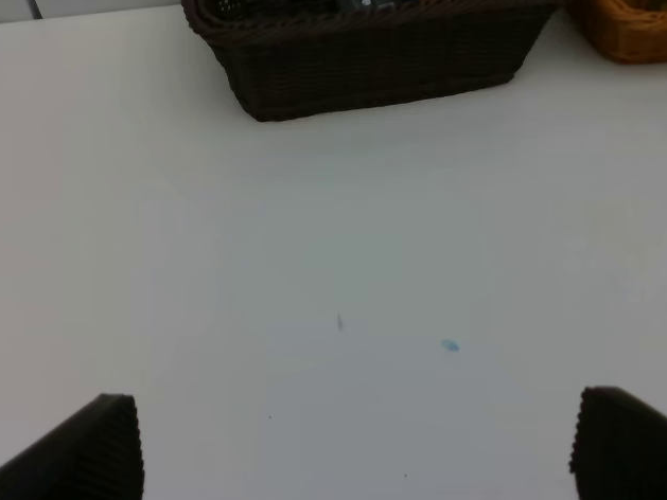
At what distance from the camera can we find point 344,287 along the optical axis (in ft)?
1.49

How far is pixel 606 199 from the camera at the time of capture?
0.51 metres

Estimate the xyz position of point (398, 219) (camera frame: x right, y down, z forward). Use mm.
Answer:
(50, -23, 495)

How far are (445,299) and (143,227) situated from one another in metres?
0.23

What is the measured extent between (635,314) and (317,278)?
218 mm

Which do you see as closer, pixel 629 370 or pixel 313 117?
pixel 629 370

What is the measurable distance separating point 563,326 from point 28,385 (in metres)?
0.35

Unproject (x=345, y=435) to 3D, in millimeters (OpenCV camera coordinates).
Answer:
(7, 111, 388)

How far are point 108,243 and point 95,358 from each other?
0.10m

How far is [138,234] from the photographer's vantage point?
486 millimetres

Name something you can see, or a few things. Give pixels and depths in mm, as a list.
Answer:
- dark basket (376, 61): 516 mm
- orange basket (630, 30): 558 mm

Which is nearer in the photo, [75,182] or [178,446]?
[178,446]

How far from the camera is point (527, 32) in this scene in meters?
0.52

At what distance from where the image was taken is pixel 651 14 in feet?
1.78

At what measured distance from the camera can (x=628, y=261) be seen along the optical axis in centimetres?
46.9

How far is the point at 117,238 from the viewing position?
0.48m

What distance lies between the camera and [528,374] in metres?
0.41

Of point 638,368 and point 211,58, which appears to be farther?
point 211,58
